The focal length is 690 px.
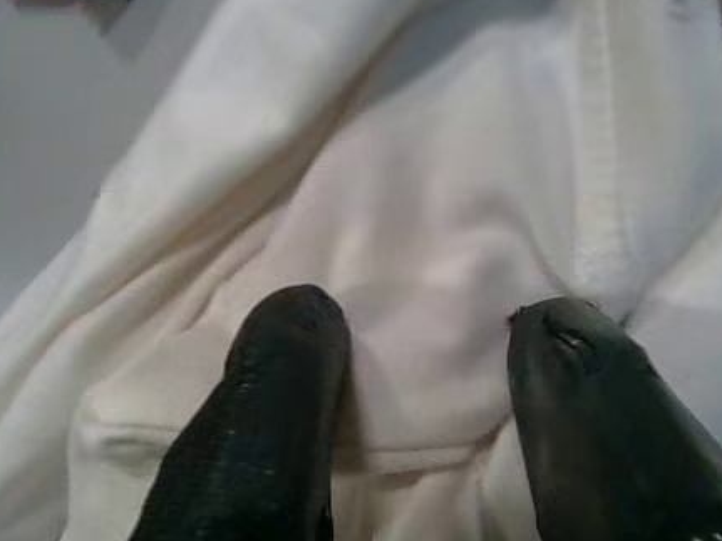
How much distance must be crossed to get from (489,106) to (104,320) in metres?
0.080

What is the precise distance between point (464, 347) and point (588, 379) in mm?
28

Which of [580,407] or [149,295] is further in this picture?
[149,295]

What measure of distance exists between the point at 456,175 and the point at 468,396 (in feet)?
0.120

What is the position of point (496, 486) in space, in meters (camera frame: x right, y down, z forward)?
(0.020, 0.032, 0.099)

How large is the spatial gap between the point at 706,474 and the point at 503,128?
0.066 metres

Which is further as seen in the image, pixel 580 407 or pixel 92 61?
pixel 92 61

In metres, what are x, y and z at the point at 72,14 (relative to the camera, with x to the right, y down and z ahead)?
(-0.164, -0.146, 0.386)

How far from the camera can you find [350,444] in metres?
0.101

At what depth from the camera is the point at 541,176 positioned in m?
0.107

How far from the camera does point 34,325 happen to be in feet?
0.435

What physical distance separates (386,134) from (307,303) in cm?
3.7

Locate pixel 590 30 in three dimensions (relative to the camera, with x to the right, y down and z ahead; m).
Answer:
(0.037, -0.039, 0.109)

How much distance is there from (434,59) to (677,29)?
0.038m

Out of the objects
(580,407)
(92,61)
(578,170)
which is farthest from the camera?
(92,61)

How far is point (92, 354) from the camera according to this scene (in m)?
0.129

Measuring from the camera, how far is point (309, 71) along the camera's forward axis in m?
0.111

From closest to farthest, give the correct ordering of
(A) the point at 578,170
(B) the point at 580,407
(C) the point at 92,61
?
1. (B) the point at 580,407
2. (A) the point at 578,170
3. (C) the point at 92,61

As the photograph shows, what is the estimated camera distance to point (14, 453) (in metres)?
0.144

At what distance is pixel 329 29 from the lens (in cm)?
10.9

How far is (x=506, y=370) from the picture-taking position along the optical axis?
0.101m

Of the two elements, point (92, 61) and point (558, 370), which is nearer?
point (558, 370)

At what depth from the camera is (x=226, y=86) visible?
0.117m
